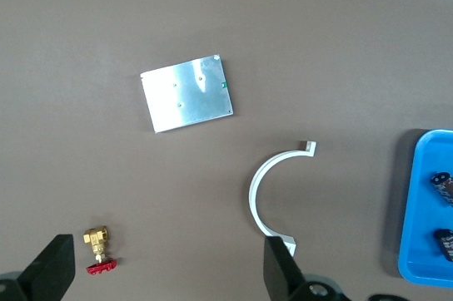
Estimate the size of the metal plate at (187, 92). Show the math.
Physical size ≈ 12.8 cm
Edges: (148, 102), (225, 84)
Size in the image = sqrt((225 - 148)^2 + (102 - 84)^2) = 79 px
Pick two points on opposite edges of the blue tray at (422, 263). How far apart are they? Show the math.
Physical size ≈ 25.2 cm
Edges: (425, 134), (425, 283)
Size in the image = 283 - 134 = 149 px
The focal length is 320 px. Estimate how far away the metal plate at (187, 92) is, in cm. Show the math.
Distance = focal length * physical size / size in the image = 320 * 12.8 / 79 = 51.8 cm
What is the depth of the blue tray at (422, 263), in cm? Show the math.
Distance = focal length * physical size / size in the image = 320 * 25.2 / 149 = 54.1 cm
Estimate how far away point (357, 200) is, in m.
0.561
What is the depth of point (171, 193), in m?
0.569
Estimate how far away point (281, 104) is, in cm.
55.3
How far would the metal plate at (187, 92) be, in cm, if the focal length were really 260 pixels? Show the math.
Distance = focal length * physical size / size in the image = 260 * 12.8 / 79 = 42.1 cm
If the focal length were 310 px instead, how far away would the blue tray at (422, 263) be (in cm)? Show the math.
Distance = focal length * physical size / size in the image = 310 * 25.2 / 149 = 52.4 cm
